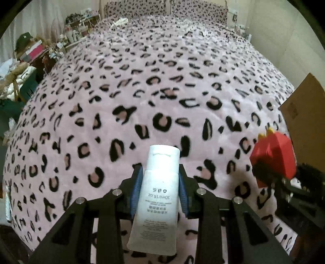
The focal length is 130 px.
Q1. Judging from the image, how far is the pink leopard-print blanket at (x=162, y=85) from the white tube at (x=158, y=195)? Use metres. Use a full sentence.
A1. The actual distance between the pink leopard-print blanket at (x=162, y=85) and the white tube at (x=158, y=195) is close to 0.234 m.

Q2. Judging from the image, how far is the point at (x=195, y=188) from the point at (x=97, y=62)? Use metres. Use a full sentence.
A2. The actual distance between the point at (x=195, y=188) and the point at (x=97, y=62) is close to 0.441 m.

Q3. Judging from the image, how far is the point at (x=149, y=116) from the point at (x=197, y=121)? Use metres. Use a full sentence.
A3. The actual distance between the point at (x=149, y=116) and the point at (x=197, y=121) is close to 0.087 m.

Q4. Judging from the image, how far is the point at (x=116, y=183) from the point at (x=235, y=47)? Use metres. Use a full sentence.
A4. The actual distance between the point at (x=116, y=183) and the point at (x=235, y=47) is close to 0.824 m.

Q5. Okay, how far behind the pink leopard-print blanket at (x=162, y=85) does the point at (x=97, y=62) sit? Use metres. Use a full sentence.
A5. The range offset of the point at (x=97, y=62) beyond the pink leopard-print blanket at (x=162, y=85) is 0.068 m.

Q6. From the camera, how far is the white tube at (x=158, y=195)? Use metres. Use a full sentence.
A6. By my estimate, the white tube at (x=158, y=195) is 0.086 m from the camera.

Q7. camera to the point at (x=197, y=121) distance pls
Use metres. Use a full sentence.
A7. In this image, the depth of the point at (x=197, y=121) is roughly 0.214 m.

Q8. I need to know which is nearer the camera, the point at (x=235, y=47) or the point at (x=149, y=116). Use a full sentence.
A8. In the depth comparison of the point at (x=235, y=47) and the point at (x=149, y=116), the closer one is the point at (x=149, y=116).

